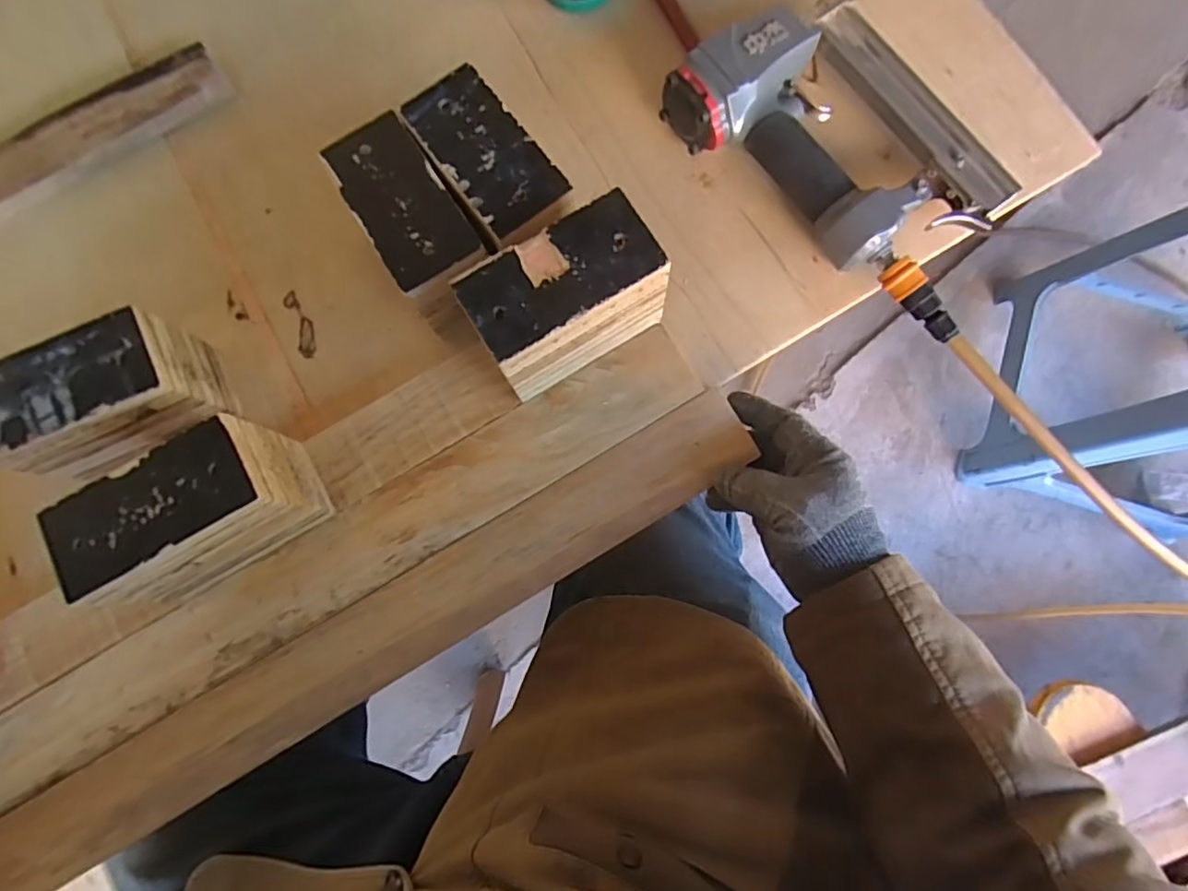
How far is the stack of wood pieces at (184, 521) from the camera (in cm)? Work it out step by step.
Endpoints: (59, 585), (305, 450)
Actual size ≈ 17.6 cm
Size in the image = √((305 - 59)² + (585 - 450)²) = 281 px
Focal length ≈ 590 px
Distance = focal length · actual size / size in the image = 590 · 17.6 / 281 = 37.0 cm
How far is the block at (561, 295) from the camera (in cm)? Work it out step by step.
Endpoints: (485, 346), (658, 242)
Actual size ≈ 13.3 cm
Size in the image = √((658 - 485)² + (346 - 242)²) = 202 px
Distance = focal length · actual size / size in the image = 590 · 13.3 / 202 = 38.8 cm
